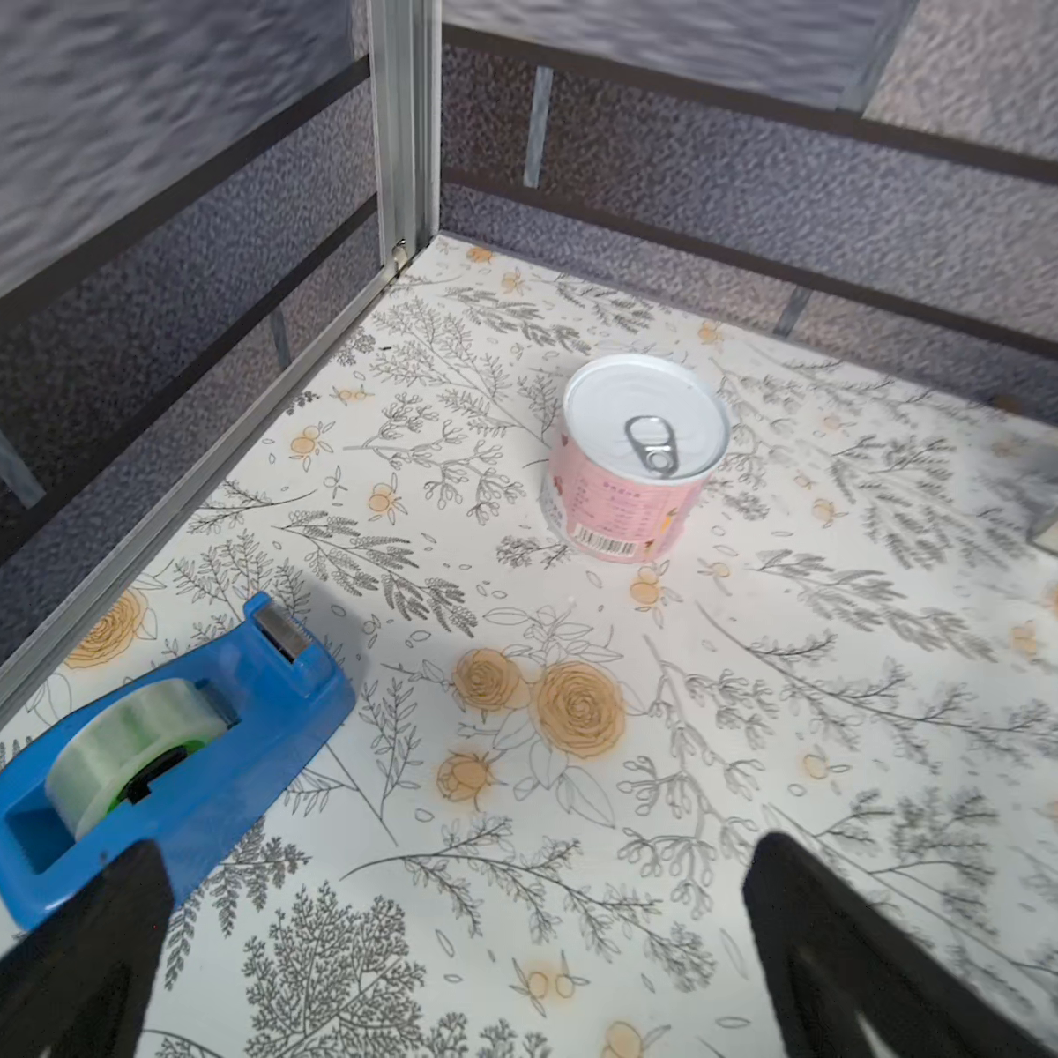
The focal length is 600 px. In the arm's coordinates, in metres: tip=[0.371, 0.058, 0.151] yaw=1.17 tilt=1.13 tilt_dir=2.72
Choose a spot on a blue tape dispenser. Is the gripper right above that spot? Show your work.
Blue tape dispenser: at (164, 770)
Where the gripper would land: (432, 947)
Error right in the picture ≈ -0.090 m
Error up in the picture ≈ 0.042 m
Picture right, in the arm's axes = (cos(yaw), sin(yaw)) = (cos(1.17), sin(1.17)) = (0.390, 0.921)
Picture up, in the arm's axes = (-sin(yaw), cos(yaw)) = (-0.921, 0.390)
Move = error right × picture right + error up × picture up = -0.090 × (0.390, 0.921) + 0.042 × (-0.921, 0.390) = (-0.074, -0.067) m
New position = tip + move = (0.371, 0.058) + (-0.074, -0.067) = (0.297, -0.009) m
Length of the move = √((-0.074)² + (-0.067)²) = 0.100 m
Lined up (within 0.02 m)? 0.100 ≥ 0.02, so no
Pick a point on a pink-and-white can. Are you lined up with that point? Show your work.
Pink-and-white can: at (640, 459)
Where the gripper would land: (432, 947)
Error right in the picture ≈ 0.084 m
Error up in the picture ≈ 0.158 m
Picture right, in the arm's axes = (cos(yaw), sin(yaw)) = (cos(1.17), sin(1.17)) = (0.390, 0.921)
Picture up, in the arm's axes = (-sin(yaw), cos(yaw)) = (-0.921, 0.390)
Move = error right × picture right + error up × picture up = 0.084 × (0.390, 0.921) + 0.158 × (-0.921, 0.390) = (-0.113, 0.139) m
New position = tip + move = (0.371, 0.058) + (-0.113, 0.139) = (0.258, 0.197) m
Length of the move = √((-0.113)² + 0.139²) = 0.179 m
Lined up (within 0.02 m)? 0.179 ≥ 0.02, so no
